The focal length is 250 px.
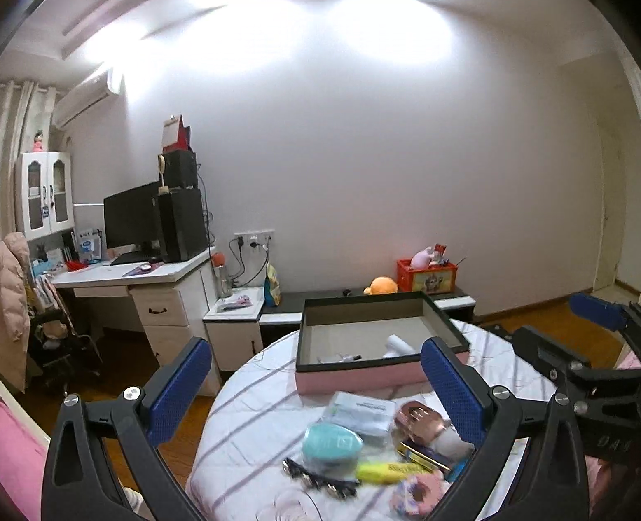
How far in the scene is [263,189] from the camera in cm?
139.6

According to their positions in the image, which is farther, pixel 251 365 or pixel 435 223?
pixel 435 223

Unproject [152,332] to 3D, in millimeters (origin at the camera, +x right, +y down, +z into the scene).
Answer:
(-840, 358, 1030)

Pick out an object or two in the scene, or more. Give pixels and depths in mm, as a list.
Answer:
- low cabinet (456, 301): 1232 mm
- white cylinder (398, 344): 372 mm
- teal case (331, 445): 228 mm
- orange plush (380, 286): 1263 mm
- white desk (164, 279): 953 mm
- red box (429, 276): 1330 mm

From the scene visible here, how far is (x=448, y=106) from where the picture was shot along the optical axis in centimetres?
127.5

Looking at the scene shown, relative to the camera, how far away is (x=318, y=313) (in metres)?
0.555

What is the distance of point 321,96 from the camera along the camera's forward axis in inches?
49.62

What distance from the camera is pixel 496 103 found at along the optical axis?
1250 millimetres

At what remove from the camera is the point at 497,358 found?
0.355 metres

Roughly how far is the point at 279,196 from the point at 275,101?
587 millimetres

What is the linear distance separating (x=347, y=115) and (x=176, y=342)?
5.023 ft

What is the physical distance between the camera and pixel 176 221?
3.611 feet

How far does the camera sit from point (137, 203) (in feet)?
4.010

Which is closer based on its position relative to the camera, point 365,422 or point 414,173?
point 365,422

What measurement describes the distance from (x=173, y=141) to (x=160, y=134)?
0.399 m

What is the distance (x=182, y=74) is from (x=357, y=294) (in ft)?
6.042

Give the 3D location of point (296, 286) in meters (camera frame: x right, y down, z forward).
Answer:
(-0.148, 0.159, 1.552)

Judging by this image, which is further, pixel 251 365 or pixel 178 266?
pixel 178 266
